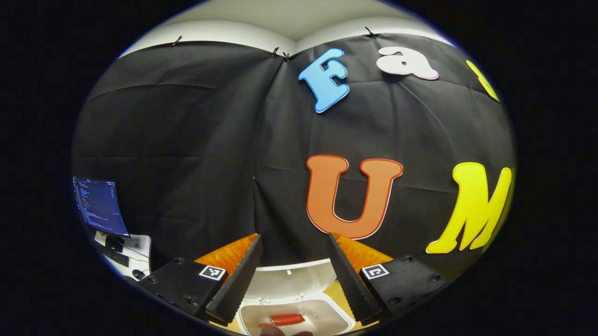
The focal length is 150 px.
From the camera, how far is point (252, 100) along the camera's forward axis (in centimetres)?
61.9

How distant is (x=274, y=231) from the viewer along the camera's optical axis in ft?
2.167

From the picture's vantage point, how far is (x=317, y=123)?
512 millimetres

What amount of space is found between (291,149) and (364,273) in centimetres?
54.2

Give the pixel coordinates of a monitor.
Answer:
[99, 206]

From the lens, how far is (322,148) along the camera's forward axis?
49.6 centimetres

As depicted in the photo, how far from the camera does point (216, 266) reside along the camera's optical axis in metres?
0.071

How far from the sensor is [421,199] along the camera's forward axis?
28.1cm

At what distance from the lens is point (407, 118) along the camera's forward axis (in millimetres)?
315

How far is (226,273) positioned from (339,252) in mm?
85

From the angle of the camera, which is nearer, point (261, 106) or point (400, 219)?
point (400, 219)

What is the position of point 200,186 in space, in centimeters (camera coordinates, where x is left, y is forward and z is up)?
(42.5, 54.1, -7.4)

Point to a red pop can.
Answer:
(286,318)

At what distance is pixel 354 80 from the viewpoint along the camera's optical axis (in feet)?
1.360

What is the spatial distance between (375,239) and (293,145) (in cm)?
47.5

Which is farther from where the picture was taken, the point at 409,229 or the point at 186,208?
the point at 186,208

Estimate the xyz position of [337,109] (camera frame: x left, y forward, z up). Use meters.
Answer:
(-0.133, 0.462, 0.244)

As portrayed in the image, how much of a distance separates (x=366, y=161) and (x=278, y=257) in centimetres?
67.6

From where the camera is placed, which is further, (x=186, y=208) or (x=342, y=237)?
(x=186, y=208)
